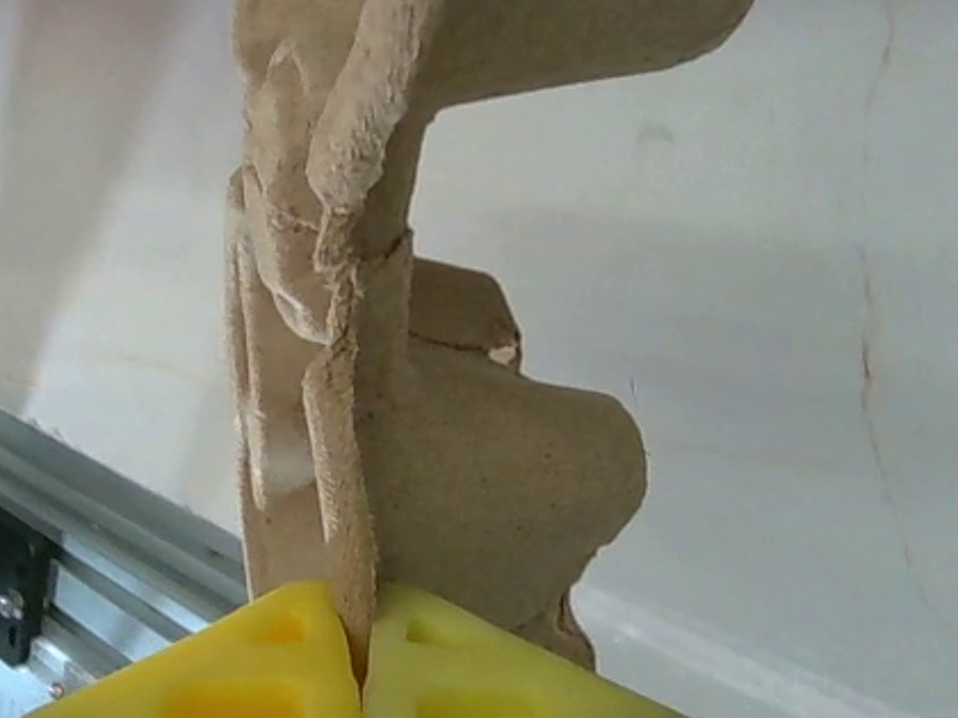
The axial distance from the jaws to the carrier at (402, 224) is 1.5 cm.
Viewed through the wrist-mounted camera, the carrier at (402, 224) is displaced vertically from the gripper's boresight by 4.0 cm up.
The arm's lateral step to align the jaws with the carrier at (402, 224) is 0.4 cm right.
